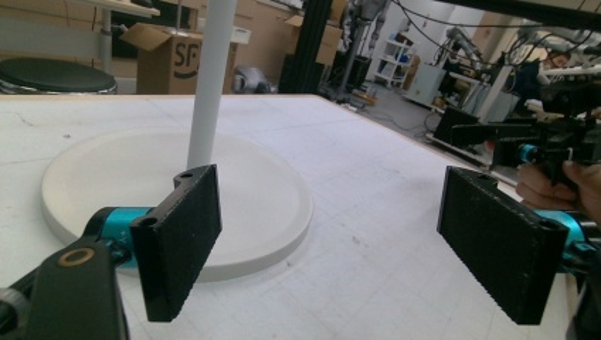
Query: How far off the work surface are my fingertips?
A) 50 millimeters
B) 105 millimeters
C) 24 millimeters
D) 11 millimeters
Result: B
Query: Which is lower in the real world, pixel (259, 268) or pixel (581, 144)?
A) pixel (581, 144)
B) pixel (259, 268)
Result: B
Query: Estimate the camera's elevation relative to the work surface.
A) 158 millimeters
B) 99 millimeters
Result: A
